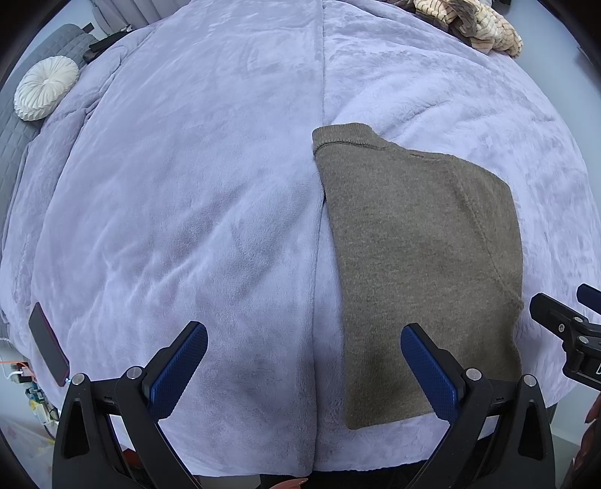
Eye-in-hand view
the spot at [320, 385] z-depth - 20cm
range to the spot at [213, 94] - 28cm
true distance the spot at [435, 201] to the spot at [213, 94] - 35cm
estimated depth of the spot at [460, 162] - 20cm
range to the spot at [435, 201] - 20cm
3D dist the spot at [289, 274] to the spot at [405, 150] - 19cm
